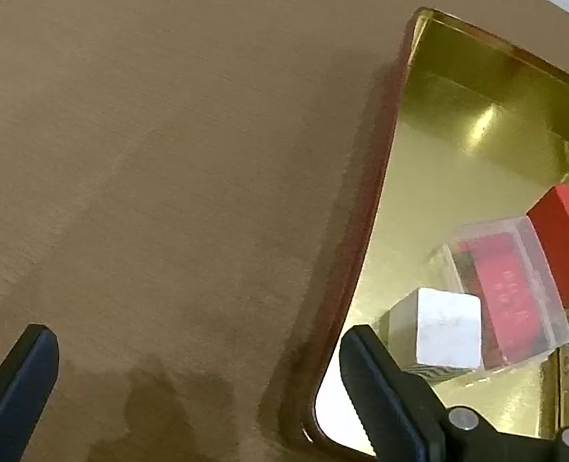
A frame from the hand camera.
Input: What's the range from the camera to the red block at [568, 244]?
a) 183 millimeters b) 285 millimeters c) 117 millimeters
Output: a)
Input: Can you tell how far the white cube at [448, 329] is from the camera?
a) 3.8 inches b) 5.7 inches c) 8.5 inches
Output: b)
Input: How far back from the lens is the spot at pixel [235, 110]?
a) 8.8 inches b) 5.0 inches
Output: a)
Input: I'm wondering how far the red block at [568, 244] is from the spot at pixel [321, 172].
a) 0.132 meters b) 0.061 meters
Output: a)
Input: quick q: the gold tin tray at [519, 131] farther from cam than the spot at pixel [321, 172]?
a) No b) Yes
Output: b)
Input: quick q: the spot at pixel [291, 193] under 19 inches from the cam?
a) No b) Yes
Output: b)
